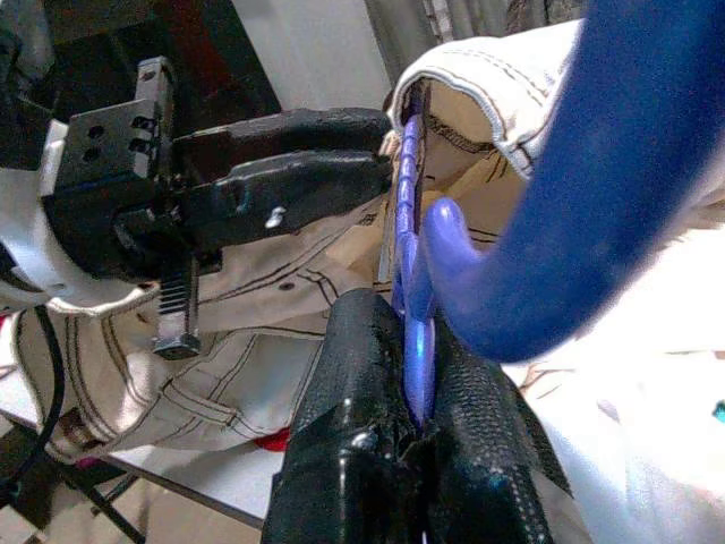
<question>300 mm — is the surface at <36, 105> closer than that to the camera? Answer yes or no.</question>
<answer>Yes.</answer>
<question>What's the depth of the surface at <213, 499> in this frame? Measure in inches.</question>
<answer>11.0</answer>
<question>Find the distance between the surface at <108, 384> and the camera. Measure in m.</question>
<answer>0.259</answer>
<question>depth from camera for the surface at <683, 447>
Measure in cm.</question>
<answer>15.5</answer>
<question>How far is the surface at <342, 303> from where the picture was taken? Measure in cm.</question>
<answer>8.3</answer>
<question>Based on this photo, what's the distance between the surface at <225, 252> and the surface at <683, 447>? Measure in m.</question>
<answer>0.192</answer>
